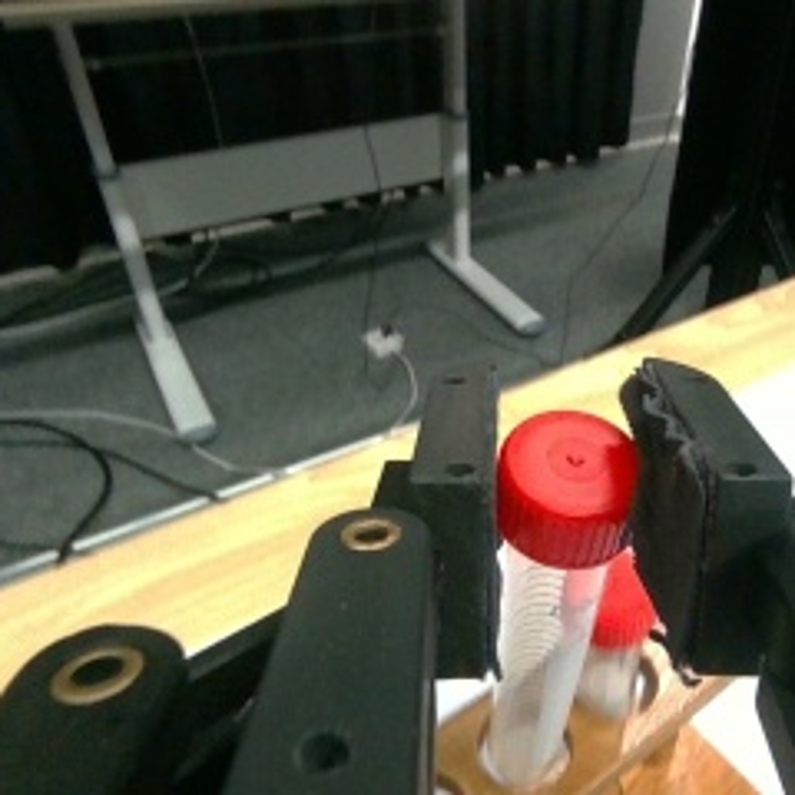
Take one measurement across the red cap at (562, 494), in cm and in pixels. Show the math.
True span ≈ 2.0 cm
Edge pixels: (548, 564), (579, 412)
Span in the image = √((579 − 548)² + (564 − 412)²) = 155 px
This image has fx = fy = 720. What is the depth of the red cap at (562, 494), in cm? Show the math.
Distance = focal length × true span / span in the image = 720 × 2.0 / 155 = 9.3 cm
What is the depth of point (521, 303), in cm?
168.5
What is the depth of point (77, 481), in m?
1.25
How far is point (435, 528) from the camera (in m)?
0.08
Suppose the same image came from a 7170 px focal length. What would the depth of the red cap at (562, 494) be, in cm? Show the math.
Distance = focal length × true span / span in the image = 7170 × 2.0 / 155 = 92.5 cm
